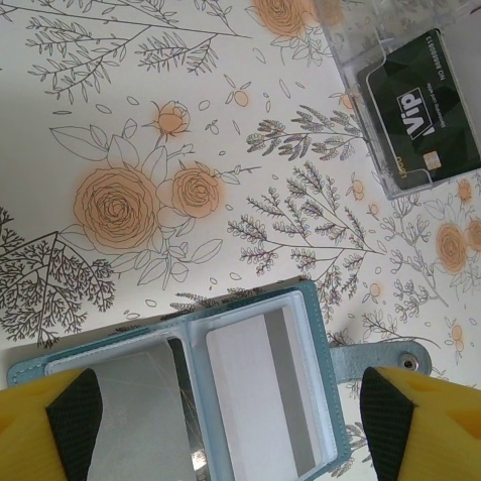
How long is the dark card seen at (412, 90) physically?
8.8 cm.

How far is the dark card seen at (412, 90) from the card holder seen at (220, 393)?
21.7 cm.

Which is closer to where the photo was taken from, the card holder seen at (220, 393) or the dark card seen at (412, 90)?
The card holder.

